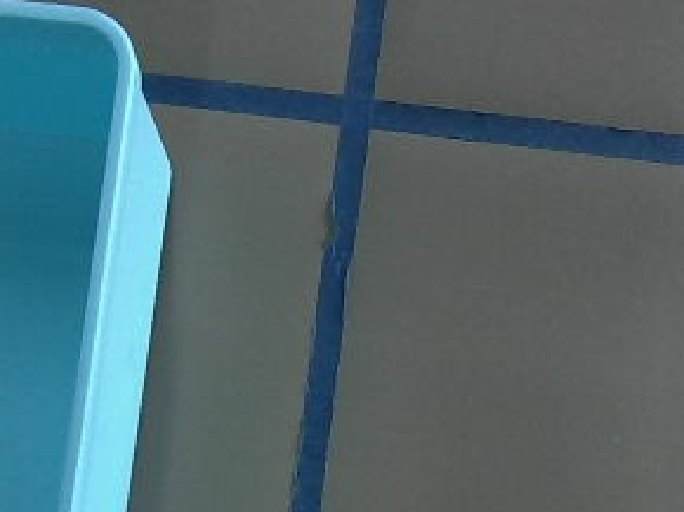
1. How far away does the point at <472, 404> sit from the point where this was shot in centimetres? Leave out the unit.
37.0
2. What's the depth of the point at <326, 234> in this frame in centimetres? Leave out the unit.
38.0
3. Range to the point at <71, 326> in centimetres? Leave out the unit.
37.4
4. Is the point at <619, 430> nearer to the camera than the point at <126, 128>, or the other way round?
point at <126, 128>
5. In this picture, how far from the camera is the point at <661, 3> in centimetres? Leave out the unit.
38.9
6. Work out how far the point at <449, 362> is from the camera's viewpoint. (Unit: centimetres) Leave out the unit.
37.3
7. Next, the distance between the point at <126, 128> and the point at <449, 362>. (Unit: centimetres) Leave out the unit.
14.8
